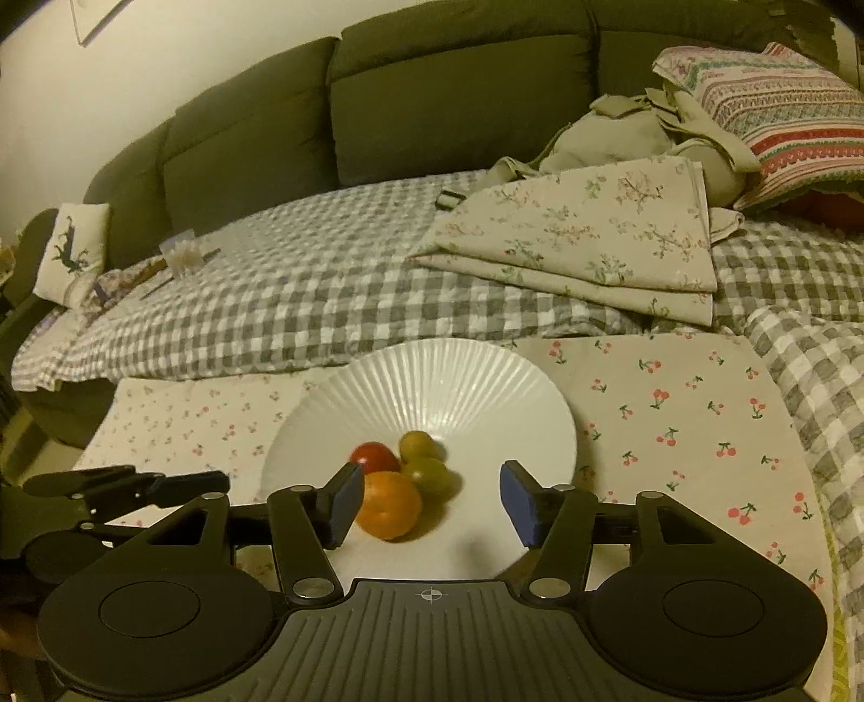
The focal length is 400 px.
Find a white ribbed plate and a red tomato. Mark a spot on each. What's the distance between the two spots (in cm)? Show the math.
White ribbed plate: at (459, 372), depth ≈ 31.0 cm
Red tomato: at (374, 457), depth ≈ 25.8 cm
Gap across the image ≈ 8.0 cm
Depth gap = 31.0 - 25.8 = 5.2 cm
Distance = sqrt(gap across the image^2 + depth gap^2) = sqrt(8.0^2 + 5.2^2) = 9.5 cm
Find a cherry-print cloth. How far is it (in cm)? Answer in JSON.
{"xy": [675, 399], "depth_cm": 25.5}
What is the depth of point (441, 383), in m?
0.314
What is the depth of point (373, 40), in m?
0.670
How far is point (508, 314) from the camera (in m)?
0.349
